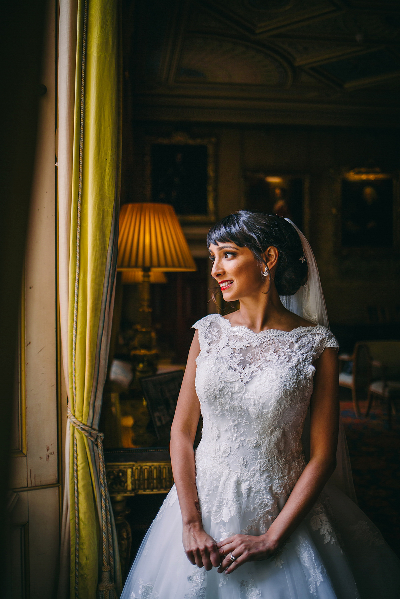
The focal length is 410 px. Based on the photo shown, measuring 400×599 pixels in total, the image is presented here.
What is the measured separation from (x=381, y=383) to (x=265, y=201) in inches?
174

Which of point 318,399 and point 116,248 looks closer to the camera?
point 318,399

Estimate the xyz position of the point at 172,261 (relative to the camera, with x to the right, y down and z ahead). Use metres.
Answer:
(-0.16, -0.22, 2.31)

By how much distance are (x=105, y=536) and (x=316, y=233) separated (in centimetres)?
767

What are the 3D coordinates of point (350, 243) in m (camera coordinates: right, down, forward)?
(3.09, -1.15, 8.34)

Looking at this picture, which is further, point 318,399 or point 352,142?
point 352,142

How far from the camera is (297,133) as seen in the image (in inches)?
326

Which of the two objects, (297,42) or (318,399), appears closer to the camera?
(318,399)

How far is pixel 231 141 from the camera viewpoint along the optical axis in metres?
8.13

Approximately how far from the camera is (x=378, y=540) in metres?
1.38

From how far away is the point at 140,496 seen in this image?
2217 millimetres

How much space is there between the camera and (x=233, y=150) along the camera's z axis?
8.16 meters

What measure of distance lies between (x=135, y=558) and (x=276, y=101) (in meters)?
7.73

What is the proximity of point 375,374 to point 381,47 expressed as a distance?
4.76 metres

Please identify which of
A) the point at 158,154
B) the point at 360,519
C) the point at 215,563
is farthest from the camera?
the point at 158,154

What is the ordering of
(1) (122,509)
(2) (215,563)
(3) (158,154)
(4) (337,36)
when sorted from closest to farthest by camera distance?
(2) (215,563) → (1) (122,509) → (4) (337,36) → (3) (158,154)

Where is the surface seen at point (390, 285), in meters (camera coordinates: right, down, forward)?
(3.98, -0.30, 8.48)

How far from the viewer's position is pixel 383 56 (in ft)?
20.2

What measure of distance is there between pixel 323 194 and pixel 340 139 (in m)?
1.19

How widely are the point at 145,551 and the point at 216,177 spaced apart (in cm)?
751

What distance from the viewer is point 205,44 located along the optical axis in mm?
5766

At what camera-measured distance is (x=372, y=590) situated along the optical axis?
4.26ft

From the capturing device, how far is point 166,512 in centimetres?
140
